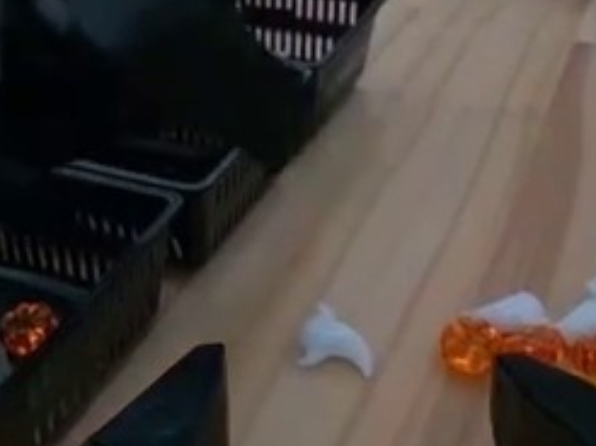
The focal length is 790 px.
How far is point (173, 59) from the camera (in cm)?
16.4
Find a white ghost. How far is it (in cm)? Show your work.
Position in the image: (330, 342)
Edge pixels: (300, 333), (367, 344)
Apparent span = sqrt((367 - 300)^2 + (344 - 333)^2) = 68 px
Real span: about 2.5 cm
Depth = focal length * real span / apparent span = 790 * 2.5 / 68 = 29.0 cm
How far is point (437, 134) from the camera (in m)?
0.420
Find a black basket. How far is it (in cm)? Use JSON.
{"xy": [56, 241], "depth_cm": 32.3}
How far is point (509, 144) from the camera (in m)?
0.409
